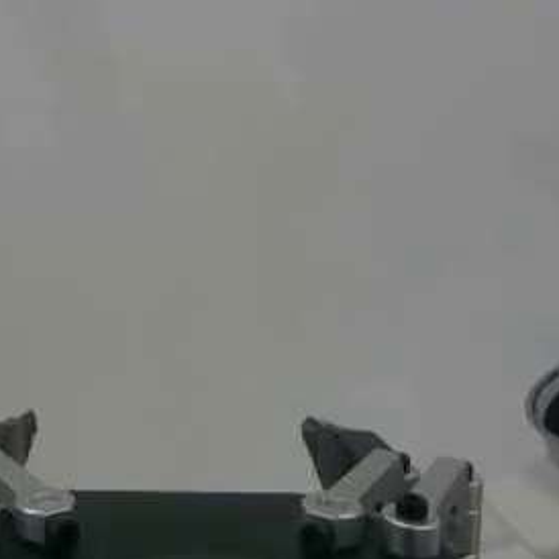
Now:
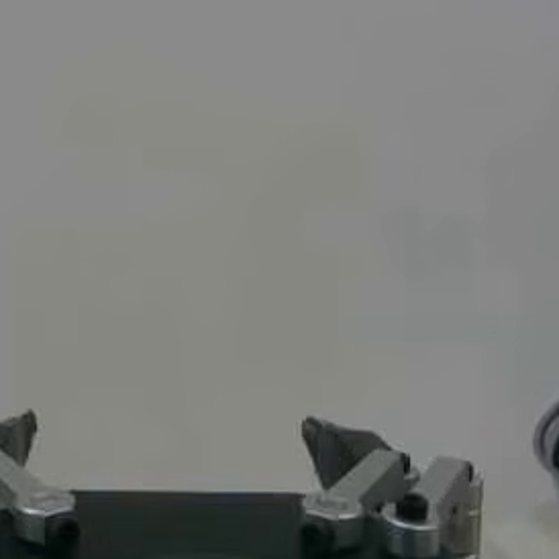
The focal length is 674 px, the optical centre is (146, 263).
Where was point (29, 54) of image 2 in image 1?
[42, 31]
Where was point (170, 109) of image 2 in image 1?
[180, 85]
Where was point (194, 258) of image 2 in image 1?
[203, 232]
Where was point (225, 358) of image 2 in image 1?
[233, 329]
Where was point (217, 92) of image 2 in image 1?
[226, 69]
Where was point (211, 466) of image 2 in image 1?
[219, 433]
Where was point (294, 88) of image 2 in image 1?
[302, 65]
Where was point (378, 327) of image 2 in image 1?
[383, 299]
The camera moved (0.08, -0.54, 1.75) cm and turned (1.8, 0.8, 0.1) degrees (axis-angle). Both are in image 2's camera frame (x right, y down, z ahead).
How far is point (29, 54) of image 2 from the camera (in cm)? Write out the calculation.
Same point in image 1: (42, 31)
Lens distortion: small
With the camera's turn undone = (42, 31) rotated by (-1.8, -0.8, -0.1) degrees = (33, 54)
Parallax in x = 33 - 29 = 4 px, too small to triangulate
Depth ~ 64.6 cm
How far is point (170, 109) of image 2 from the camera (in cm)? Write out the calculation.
Same point in image 1: (180, 85)
Lens distortion: small
With the camera's turn undone = (180, 85) rotated by (-1.8, -0.8, -0.1) degrees = (170, 108)
Parallax in y = 108 - 109 = -1 px, too small to triangulate
Depth ~ 63.5 cm
